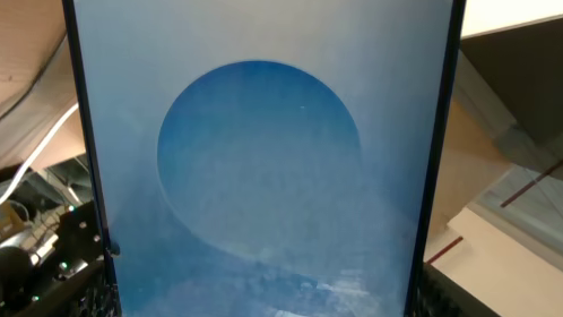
Q: Which is farther from the spot the photo was taken from, point column 561, row 228 or point column 174, row 86?
[A] point column 174, row 86
[B] point column 561, row 228
A: B
Q: For this image, determine the depth of point column 549, row 216.
[A] 1.25 metres
[B] 0.63 metres
[C] 2.50 metres
A: C
Q: Need the farther of point column 530, row 196 and point column 226, row 123 from the camera.
[A] point column 226, row 123
[B] point column 530, row 196
A: B
